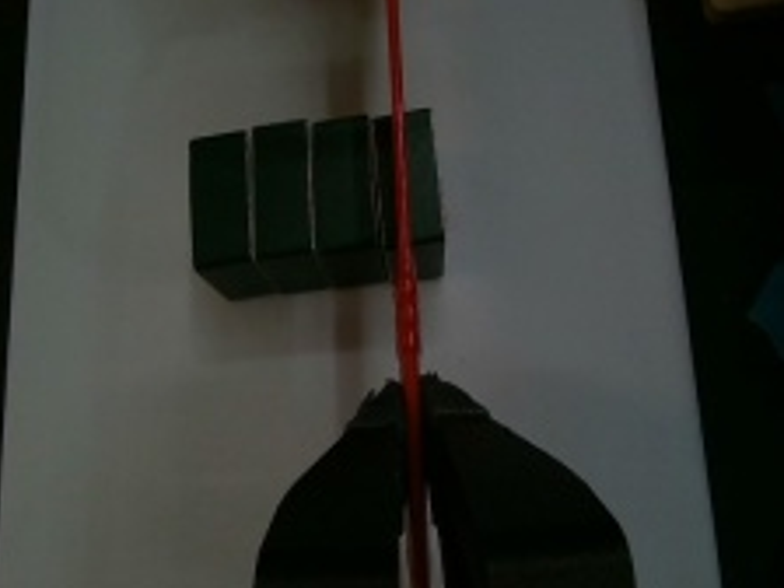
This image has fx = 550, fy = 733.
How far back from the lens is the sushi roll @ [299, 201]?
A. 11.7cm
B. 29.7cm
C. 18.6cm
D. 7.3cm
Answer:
C. 18.6cm
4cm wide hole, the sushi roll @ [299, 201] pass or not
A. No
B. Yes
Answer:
B. Yes
